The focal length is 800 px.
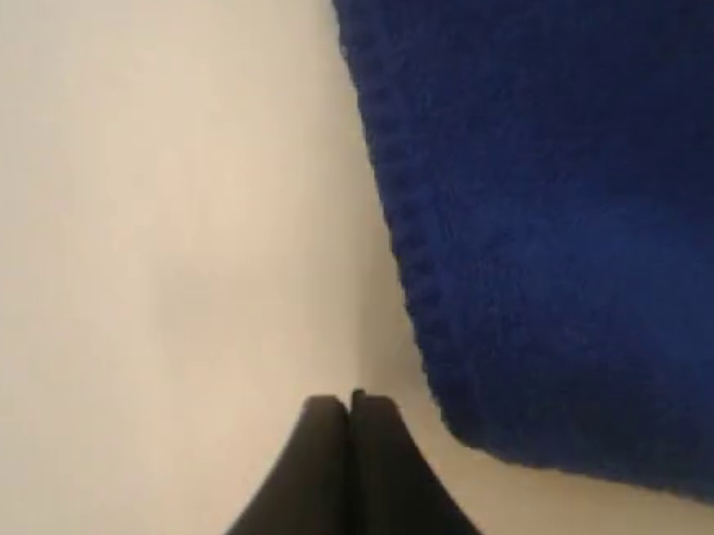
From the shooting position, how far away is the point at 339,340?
0.142m

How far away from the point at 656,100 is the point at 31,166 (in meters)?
0.105

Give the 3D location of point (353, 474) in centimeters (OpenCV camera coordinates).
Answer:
(0.0, 2.4, 9.3)

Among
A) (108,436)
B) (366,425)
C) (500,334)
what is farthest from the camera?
(108,436)

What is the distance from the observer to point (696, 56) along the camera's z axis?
11.9 cm

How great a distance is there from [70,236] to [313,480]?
0.250ft

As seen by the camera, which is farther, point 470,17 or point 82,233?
point 82,233

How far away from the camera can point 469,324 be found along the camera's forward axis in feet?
0.412

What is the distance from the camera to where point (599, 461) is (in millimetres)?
129

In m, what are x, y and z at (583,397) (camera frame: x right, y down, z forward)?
(0.035, 0.020, 0.126)

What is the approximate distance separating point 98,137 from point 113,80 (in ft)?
0.034

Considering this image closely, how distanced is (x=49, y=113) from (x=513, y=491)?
10.6 cm

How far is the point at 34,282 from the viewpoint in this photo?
14.6cm

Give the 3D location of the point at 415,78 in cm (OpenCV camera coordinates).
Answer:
(0.9, -2.9, 12.3)

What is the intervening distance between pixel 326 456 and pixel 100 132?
76 millimetres

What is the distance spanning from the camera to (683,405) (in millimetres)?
124

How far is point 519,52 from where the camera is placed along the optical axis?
121mm

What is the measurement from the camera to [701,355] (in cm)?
12.3

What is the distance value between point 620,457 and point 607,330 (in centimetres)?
2.1

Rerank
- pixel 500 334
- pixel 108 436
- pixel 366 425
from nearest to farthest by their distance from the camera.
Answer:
1. pixel 366 425
2. pixel 500 334
3. pixel 108 436

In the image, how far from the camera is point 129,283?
14.4 centimetres

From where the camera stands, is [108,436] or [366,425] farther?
[108,436]
